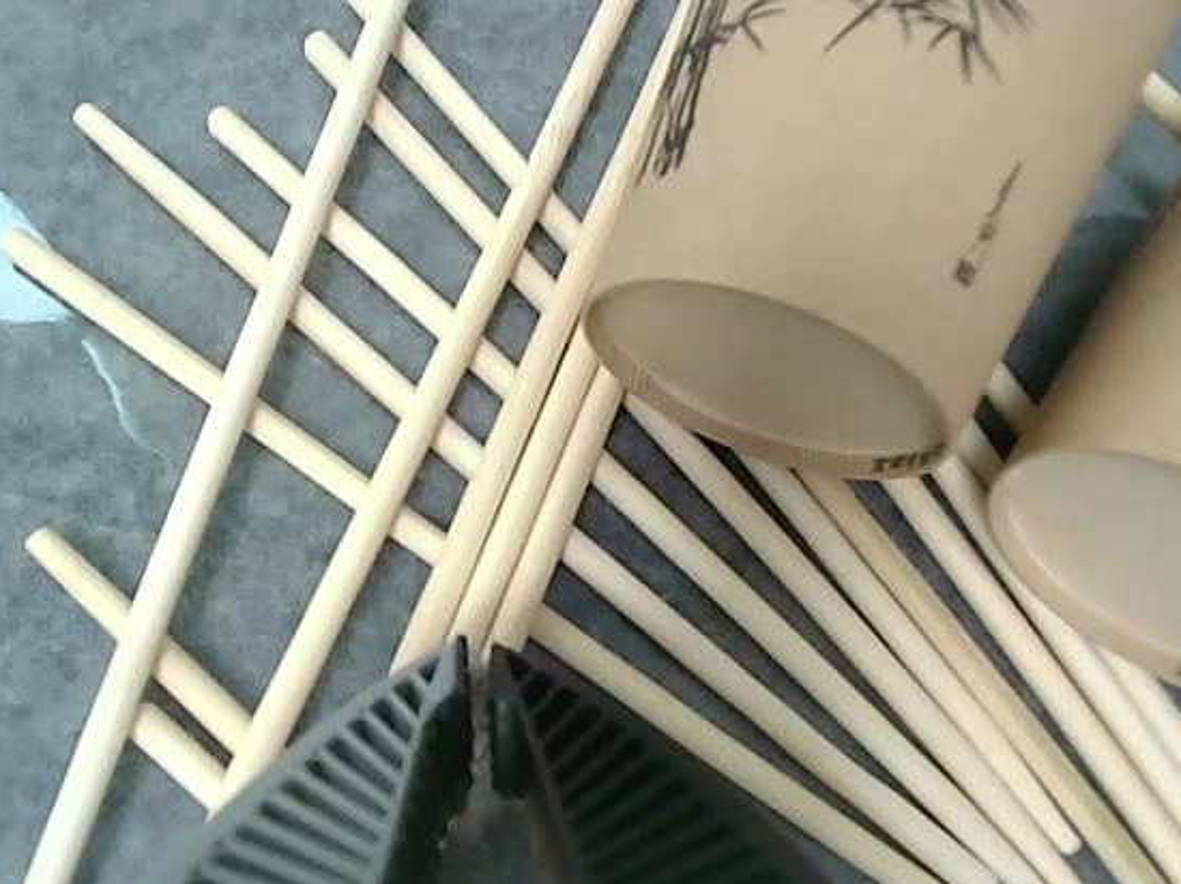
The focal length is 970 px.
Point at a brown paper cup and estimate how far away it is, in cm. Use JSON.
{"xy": [862, 183], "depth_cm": 10.5}
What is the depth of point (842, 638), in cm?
15.3
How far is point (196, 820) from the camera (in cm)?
14.0
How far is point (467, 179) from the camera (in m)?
0.170
